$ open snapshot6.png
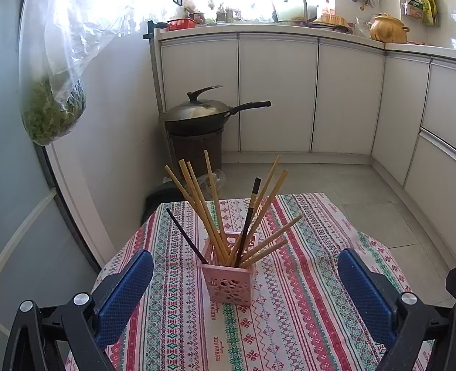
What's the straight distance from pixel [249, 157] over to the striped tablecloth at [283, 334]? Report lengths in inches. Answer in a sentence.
The distance from pixel [249, 157] to the striped tablecloth at [283, 334] is 43.1 in.

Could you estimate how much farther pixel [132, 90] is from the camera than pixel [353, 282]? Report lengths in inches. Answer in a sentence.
Pixel [132, 90] sits deeper in the scene than pixel [353, 282], by 28.3 in.

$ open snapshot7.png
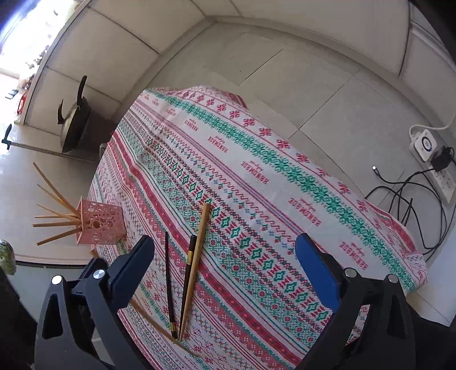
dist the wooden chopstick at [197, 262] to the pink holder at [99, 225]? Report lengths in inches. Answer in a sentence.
From the wooden chopstick at [197, 262] to the pink holder at [99, 225] it is 8.5 in.

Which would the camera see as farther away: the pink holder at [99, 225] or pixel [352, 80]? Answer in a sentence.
Of the pink holder at [99, 225] and pixel [352, 80], the more remote from the camera is pixel [352, 80].

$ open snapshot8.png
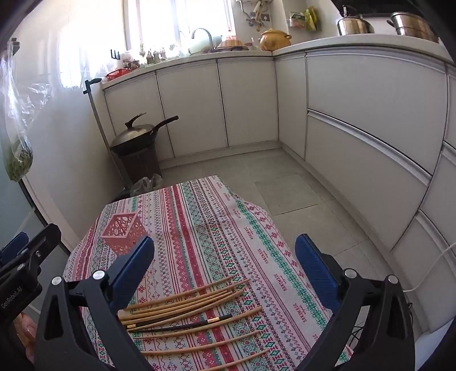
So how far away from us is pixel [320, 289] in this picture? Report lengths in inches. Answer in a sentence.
The distance from the camera to pixel [320, 289] is 2.8 in.

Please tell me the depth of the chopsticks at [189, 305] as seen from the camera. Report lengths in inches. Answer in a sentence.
Measured from the camera, the chopsticks at [189, 305] are 10.3 in away.

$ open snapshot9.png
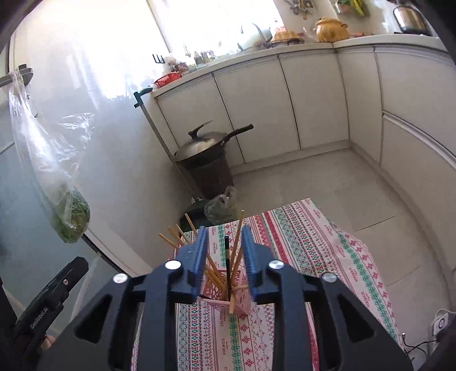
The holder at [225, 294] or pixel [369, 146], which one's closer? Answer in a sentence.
Between the holder at [225, 294] and pixel [369, 146], the nearer to the camera turns out to be the holder at [225, 294].

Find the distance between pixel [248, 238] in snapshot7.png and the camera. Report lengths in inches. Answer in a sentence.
Relative to the camera, pixel [248, 238] in snapshot7.png sits at a depth of 7.5 in.

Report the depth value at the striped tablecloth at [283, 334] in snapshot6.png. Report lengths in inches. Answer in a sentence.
The depth of the striped tablecloth at [283, 334] in snapshot6.png is 11.2 in.

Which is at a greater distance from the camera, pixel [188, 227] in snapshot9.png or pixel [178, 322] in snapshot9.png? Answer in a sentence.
Of pixel [188, 227] in snapshot9.png and pixel [178, 322] in snapshot9.png, the one with the larger depth is pixel [188, 227] in snapshot9.png.

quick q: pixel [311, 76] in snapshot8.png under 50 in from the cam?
yes

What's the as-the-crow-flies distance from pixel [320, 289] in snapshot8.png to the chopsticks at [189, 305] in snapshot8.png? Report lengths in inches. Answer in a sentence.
In the real scene, pixel [320, 289] in snapshot8.png and the chopsticks at [189, 305] in snapshot8.png are separated by 10.8 in, point to point.

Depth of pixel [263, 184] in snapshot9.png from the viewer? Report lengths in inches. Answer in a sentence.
By my estimate, pixel [263, 184] in snapshot9.png is 44.3 in from the camera.

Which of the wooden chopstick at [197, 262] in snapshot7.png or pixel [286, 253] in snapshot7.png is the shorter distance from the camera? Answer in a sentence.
In the comparison between the wooden chopstick at [197, 262] in snapshot7.png and pixel [286, 253] in snapshot7.png, the closer to the camera is pixel [286, 253] in snapshot7.png.

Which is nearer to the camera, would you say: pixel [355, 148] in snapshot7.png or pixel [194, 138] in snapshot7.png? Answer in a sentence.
Of pixel [355, 148] in snapshot7.png and pixel [194, 138] in snapshot7.png, nearest the camera position is pixel [194, 138] in snapshot7.png.

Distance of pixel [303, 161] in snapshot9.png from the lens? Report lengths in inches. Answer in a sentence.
The distance between the lens and pixel [303, 161] in snapshot9.png is 45.8 in.

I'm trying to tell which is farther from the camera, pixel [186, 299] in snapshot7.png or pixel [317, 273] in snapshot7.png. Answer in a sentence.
Ranking pixel [186, 299] in snapshot7.png and pixel [317, 273] in snapshot7.png by depth, the farther comes out as pixel [186, 299] in snapshot7.png.

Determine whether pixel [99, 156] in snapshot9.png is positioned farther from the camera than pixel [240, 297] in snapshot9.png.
yes

